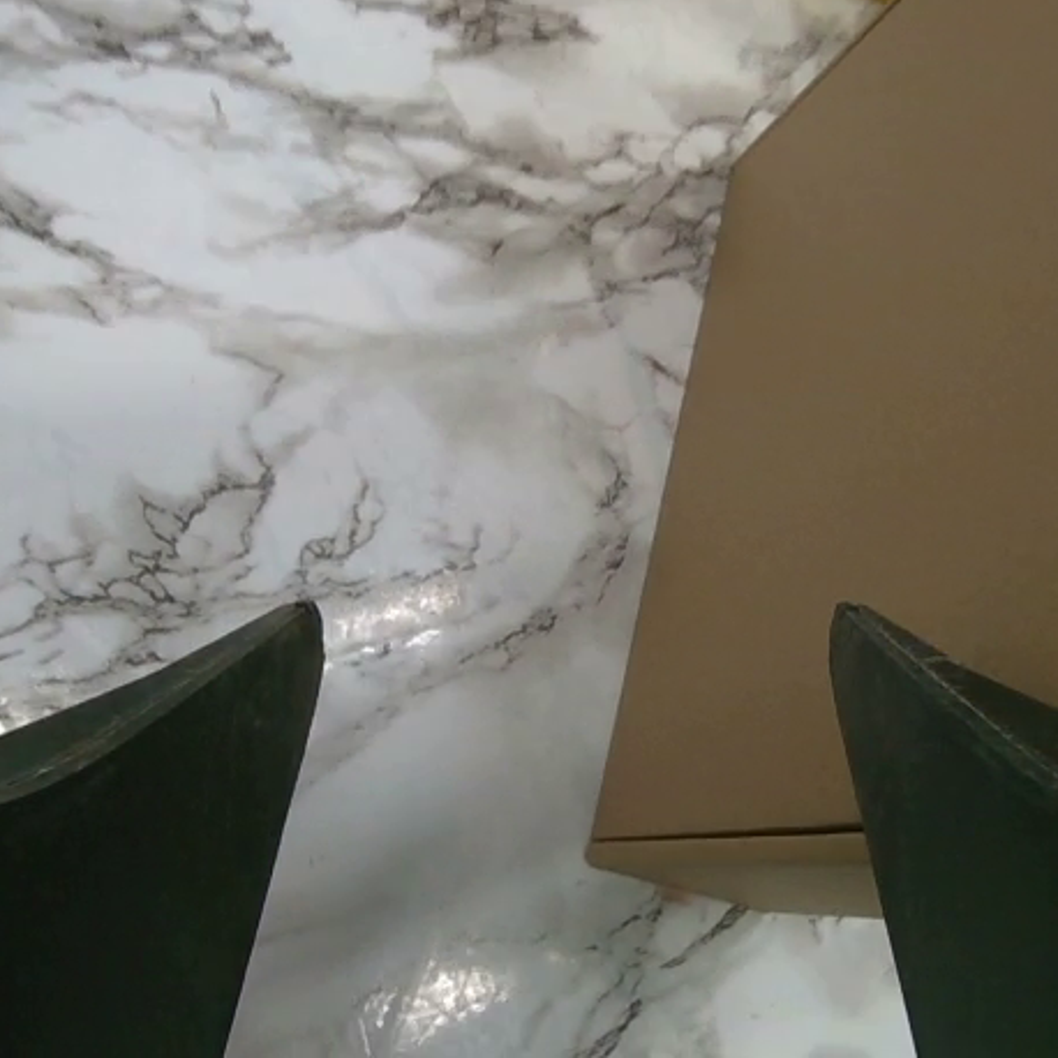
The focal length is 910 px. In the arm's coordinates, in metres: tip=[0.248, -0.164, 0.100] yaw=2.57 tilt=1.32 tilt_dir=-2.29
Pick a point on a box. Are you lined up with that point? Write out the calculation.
Box: pixel (999, 389)
Going straight down, the gripper lands at: (405, 719)
Gap right in the picture ≈ 0.069 m
Gap up in the picture ≈ 0.046 m
Picture right, in the arm's axes = (cos(yaw), sin(yaw)) = (cos(2.57), sin(2.57)) = (-0.841, 0.541)
Picture up, in the arm's axes = (-sin(yaw), cos(yaw)) = (-0.541, -0.841)
Move = gap right × picture right + gap up × picture up = 0.069 × (-0.841, 0.541) + 0.046 × (-0.541, -0.841) = (-0.083, -0.001) m
Target = tip + move = (0.248, -0.164) + (-0.083, -0.001) = (0.165, -0.165) m
Length of the move = √((-0.083)² + (-0.001)²) = 0.083 m
Lined up (within 0.02 m)? 0.083 ≥ 0.02, so no
